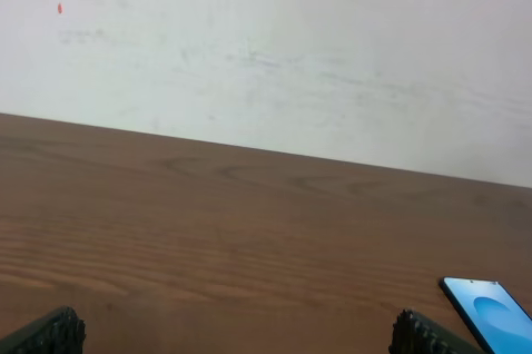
<question>What's the distance between the gripper's fingertips and the phone? No need to be exact.</question>
<answer>about 37 centimeters</answer>
